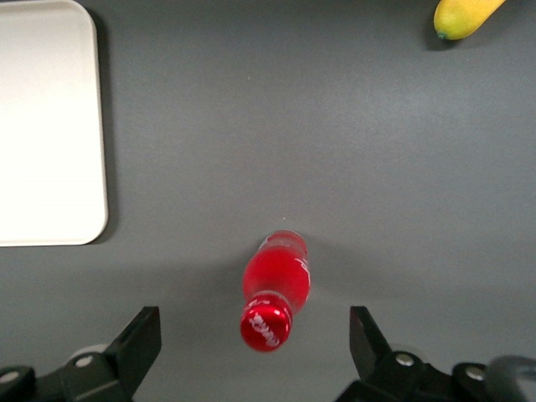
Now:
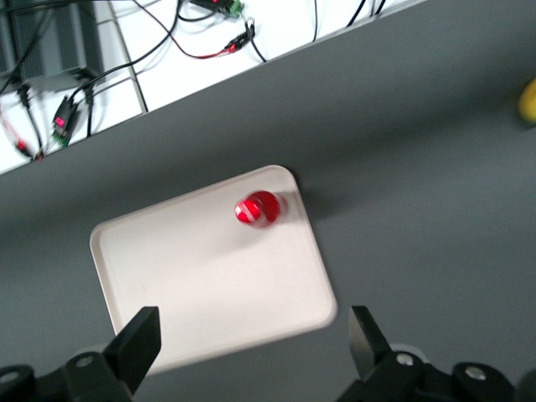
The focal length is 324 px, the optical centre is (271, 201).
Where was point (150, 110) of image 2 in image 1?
out of view
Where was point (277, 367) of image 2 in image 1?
[16, 296]
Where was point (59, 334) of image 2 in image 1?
out of view
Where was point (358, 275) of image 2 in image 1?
[155, 197]
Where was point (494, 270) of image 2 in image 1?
[342, 237]
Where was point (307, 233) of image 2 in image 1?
[100, 117]
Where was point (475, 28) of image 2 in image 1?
out of view
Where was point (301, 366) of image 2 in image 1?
[50, 303]
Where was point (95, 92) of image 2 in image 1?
out of view
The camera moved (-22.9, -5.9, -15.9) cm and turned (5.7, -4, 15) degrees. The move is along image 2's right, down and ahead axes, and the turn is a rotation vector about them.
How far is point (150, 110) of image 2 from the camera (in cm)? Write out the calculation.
In image 1: out of view, so can't triangulate
Depth: about 58.3 cm
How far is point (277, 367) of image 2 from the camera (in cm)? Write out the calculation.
In image 1: (16, 296)
Lens distortion: small
Without the rotation = (16, 296) rotated by (-5.7, 4, -15) degrees = (77, 387)
Parallax in x = 77 - 277 = -200 px
Pixels from centre = 77 - 271 = -194 px
Depth = (focal length * move right - pixels from centre * move ahead) / parallax = (324 * (-22.9) - (-194) * (-15.9)) / (-200) = (-7419.6 - 3084.6) / (-200) = -10504.2 / (-200) = 52.5 cm
